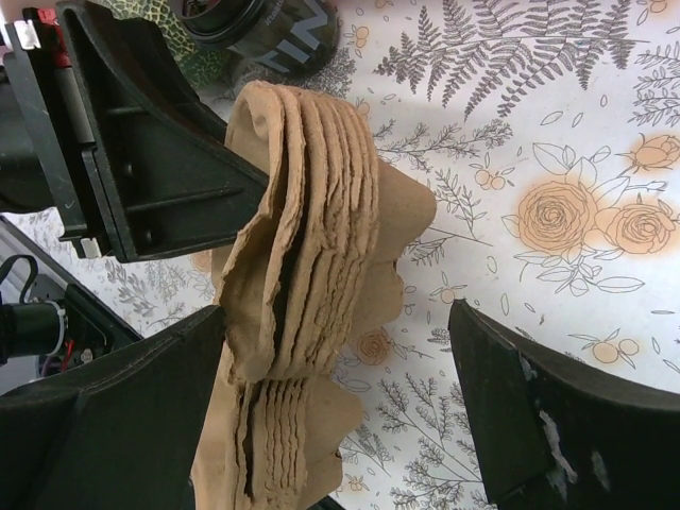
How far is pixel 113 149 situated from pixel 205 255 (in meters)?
0.228

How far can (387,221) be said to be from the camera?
14.5 cm

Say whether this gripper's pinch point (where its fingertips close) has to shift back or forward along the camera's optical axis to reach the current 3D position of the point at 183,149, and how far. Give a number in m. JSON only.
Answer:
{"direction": "forward", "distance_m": 0.025}

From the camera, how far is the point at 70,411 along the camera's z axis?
0.215 feet

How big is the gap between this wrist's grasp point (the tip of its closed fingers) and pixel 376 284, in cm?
2.3

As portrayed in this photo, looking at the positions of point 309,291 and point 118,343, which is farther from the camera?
point 118,343

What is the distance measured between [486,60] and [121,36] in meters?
0.208

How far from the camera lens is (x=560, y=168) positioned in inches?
9.25

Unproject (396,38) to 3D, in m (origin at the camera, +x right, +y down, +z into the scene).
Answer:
(0.040, -0.158, 0.297)

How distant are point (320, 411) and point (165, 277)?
29.4 centimetres

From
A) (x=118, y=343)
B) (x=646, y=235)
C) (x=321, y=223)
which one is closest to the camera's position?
(x=321, y=223)

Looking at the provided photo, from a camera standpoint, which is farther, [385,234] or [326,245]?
[385,234]

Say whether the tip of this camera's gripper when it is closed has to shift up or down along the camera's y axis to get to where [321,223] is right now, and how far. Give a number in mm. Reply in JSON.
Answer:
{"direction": "up", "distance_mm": 29}

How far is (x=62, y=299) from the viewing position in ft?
1.680

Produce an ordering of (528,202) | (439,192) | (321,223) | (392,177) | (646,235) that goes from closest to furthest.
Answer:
1. (321,223)
2. (392,177)
3. (646,235)
4. (528,202)
5. (439,192)

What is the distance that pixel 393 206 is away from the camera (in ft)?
0.471

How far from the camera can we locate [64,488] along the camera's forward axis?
6.6 centimetres

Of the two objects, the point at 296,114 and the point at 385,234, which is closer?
the point at 296,114

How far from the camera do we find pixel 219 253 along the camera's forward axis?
20.5 cm

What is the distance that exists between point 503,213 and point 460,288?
52 millimetres

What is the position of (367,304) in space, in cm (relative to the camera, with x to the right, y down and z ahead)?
(1.0, 1.7, 16.3)

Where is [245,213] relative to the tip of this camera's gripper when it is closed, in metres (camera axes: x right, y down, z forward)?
(-0.041, -0.040, 0.039)

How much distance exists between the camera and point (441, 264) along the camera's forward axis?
0.268 metres

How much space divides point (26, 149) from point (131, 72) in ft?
0.183

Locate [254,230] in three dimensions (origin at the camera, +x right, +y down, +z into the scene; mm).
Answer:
(-26, -9, 127)

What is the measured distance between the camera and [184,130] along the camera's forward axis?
169 millimetres
